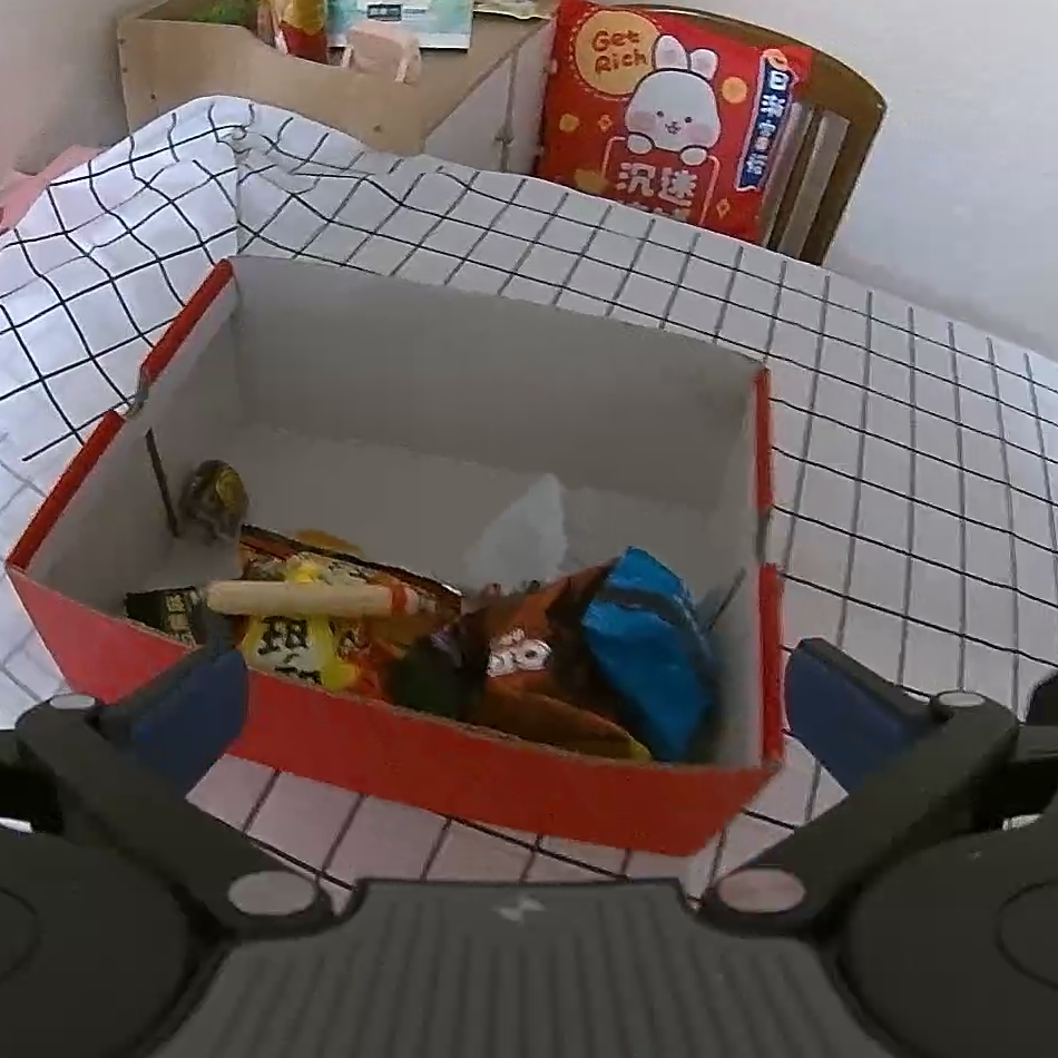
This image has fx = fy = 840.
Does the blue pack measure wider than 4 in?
No

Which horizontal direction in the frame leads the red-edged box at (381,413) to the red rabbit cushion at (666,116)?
Right

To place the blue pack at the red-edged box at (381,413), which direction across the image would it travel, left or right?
Left

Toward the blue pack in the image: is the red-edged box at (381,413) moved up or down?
Down

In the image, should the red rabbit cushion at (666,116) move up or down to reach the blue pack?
Down

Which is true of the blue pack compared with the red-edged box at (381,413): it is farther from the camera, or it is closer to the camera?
Closer

